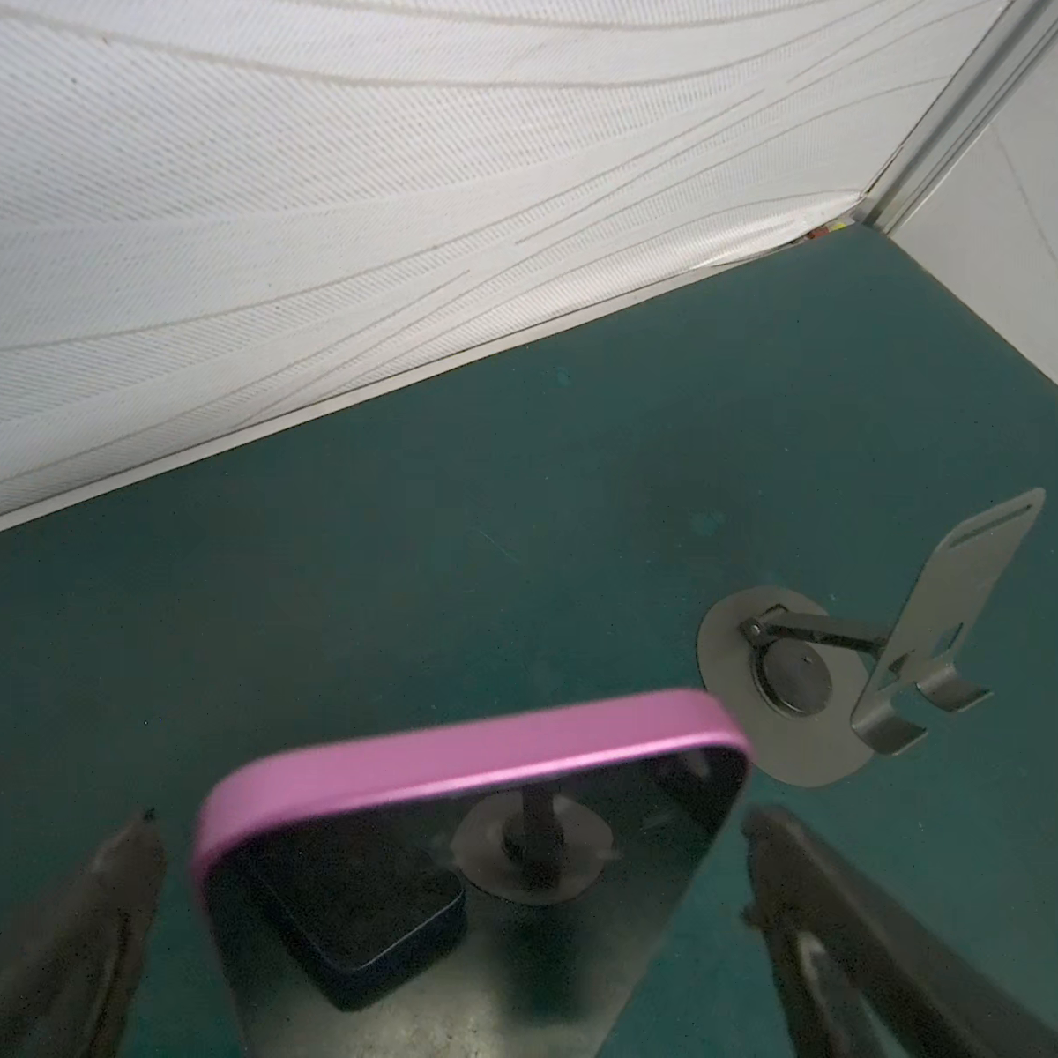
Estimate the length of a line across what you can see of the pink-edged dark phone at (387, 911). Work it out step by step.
Actual span ≈ 6.8 cm
Endpoints: (213, 939), (701, 861)
Span in pixels = √((701 - 213)² + (939 - 861)²) = 494 px
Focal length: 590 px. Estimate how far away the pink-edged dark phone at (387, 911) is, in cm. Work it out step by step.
Depth = focal length × actual span / span in pixels = 590 × 6.8 / 494 = 8.1 cm
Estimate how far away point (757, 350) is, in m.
0.383
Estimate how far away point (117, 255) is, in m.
0.204
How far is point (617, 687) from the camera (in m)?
0.264
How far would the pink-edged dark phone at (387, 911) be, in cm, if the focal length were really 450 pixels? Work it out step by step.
Depth = focal length × actual span / span in pixels = 450 × 6.8 / 494 = 6.2 cm
